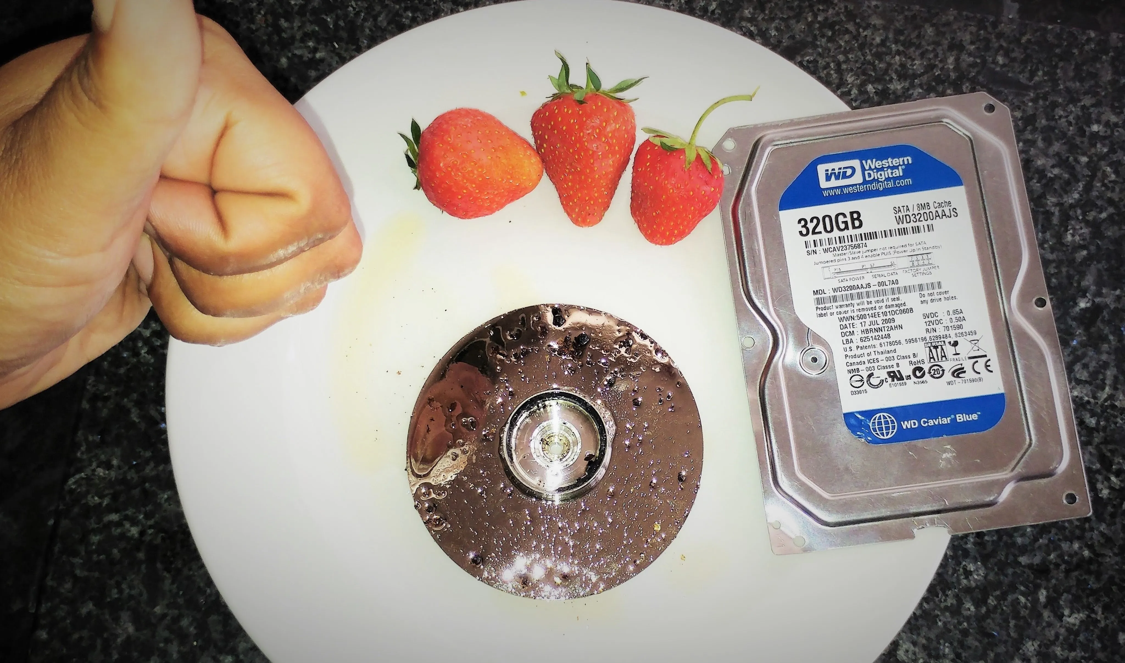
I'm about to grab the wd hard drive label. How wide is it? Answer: ~65 millimeters
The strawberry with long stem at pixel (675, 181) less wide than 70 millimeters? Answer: yes
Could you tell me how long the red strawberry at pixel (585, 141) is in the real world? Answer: ~53 millimeters
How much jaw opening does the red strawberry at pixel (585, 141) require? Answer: ~33 millimeters
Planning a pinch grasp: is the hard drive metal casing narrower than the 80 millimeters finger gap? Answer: no
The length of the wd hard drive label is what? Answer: ~104 millimeters
